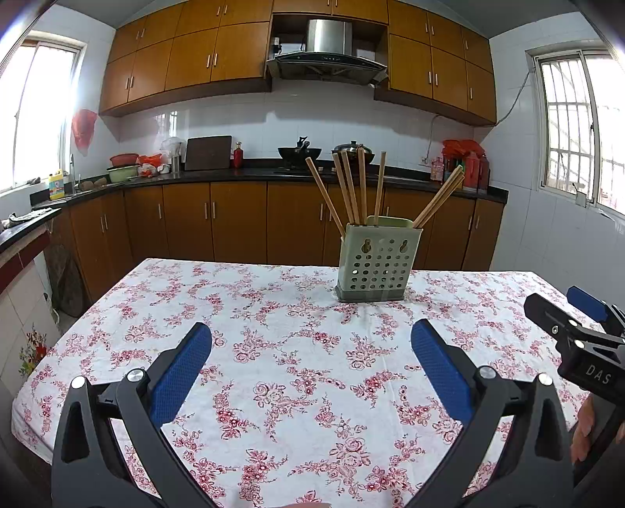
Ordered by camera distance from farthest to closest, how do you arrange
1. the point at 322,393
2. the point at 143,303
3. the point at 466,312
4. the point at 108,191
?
the point at 108,191
the point at 466,312
the point at 143,303
the point at 322,393

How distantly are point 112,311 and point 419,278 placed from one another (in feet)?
2.123

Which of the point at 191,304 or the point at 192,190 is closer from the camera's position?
the point at 191,304

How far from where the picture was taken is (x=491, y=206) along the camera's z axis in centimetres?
156.6

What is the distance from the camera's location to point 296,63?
1.305 metres

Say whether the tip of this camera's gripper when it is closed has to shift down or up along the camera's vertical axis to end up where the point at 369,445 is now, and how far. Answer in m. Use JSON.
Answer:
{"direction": "down", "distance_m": 0.153}

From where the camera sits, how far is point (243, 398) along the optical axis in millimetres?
223

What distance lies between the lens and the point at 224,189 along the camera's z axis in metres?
1.444

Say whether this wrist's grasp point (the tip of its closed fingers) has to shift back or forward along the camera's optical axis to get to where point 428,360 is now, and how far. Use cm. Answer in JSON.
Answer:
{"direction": "back", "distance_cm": 3.7}

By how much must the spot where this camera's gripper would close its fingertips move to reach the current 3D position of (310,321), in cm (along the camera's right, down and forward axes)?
(-0.1, 7.0, 23.9)

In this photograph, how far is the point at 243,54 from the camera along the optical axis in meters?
1.250

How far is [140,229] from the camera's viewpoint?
1.492 m

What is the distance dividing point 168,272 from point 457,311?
23.93 inches

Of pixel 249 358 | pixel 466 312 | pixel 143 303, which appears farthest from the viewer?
pixel 466 312

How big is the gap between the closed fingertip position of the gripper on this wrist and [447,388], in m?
0.081

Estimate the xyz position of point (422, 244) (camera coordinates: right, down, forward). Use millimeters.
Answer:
(824, -75, 1664)

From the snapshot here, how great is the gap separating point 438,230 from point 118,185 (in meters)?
2.419

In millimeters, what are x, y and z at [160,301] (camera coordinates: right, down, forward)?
(-270, 86, 365)

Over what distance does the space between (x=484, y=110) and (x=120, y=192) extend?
3.095 meters

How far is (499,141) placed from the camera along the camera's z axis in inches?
59.43

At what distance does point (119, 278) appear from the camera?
140.3cm

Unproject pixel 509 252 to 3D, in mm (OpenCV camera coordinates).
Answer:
(1668, -15, 1528)

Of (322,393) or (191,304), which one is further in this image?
(191,304)

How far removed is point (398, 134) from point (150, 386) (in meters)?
2.300

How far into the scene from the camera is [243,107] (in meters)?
1.741

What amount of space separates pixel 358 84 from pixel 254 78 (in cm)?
91.7

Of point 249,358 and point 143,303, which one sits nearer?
point 249,358
